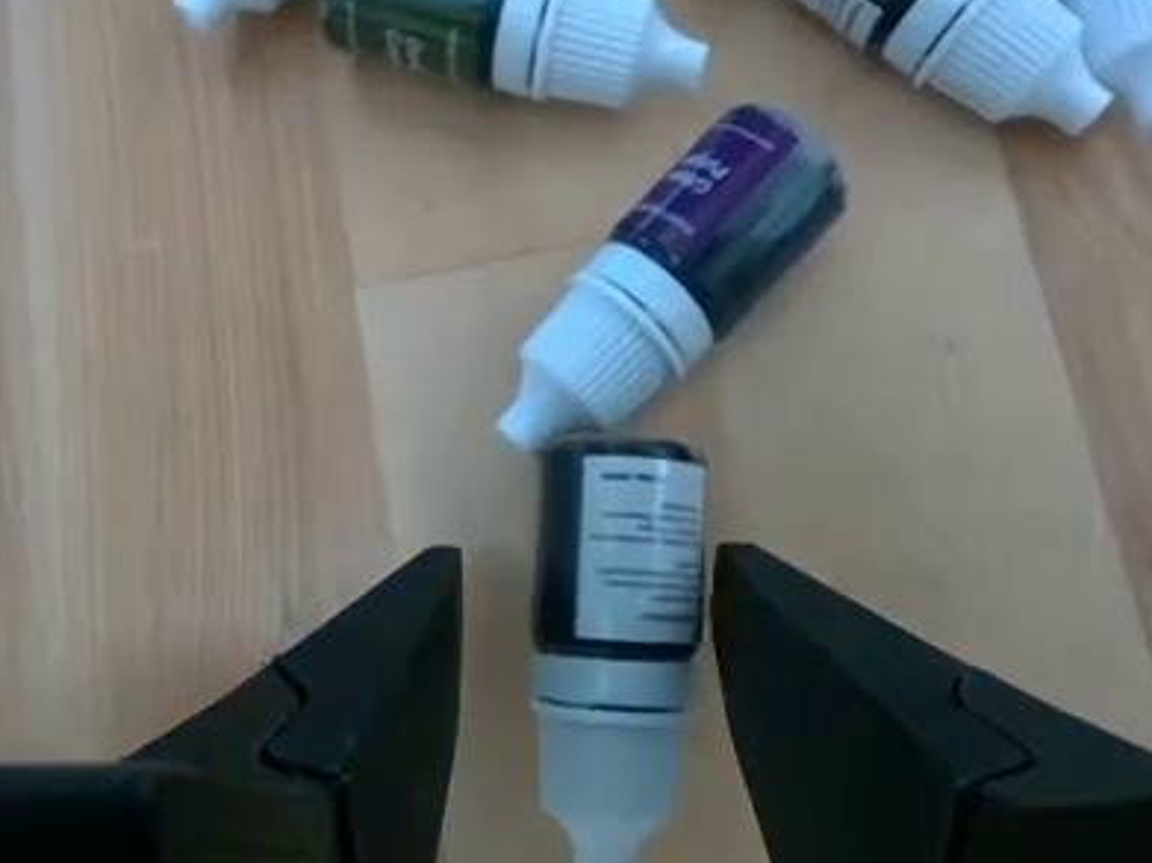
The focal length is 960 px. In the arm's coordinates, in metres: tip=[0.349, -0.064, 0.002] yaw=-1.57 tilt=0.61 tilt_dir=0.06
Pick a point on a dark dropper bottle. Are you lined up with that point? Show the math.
Dark dropper bottle: at (617, 596)
Where the gripper would land if lowered straight down: (595, 593)
Offset right in the picture ≈ 0.001 m
Offset up in the picture ≈ -0.001 m
Picture right, in the arm's axes = (cos(yaw), sin(yaw)) = (cos(-1.57), sin(-1.57)) = (0.001, -1.000)
Picture up, in the arm's axes = (-sin(yaw), cos(yaw)) = (1.000, 0.001)
Move = offset right × picture right + offset up × picture up = 0.001 × (0.001, -1.000) + (-0.001) × (1.000, 0.001) = (-0.001, -0.001) m
Goal = tip + move = (0.349, -0.064) + (-0.001, -0.001) = (0.348, -0.065) m
Distance to move = √((-0.001)² + (-0.001)²) = 0.001 m
Lined up (within 0.02 m)? 0.001 < 0.02, so yes
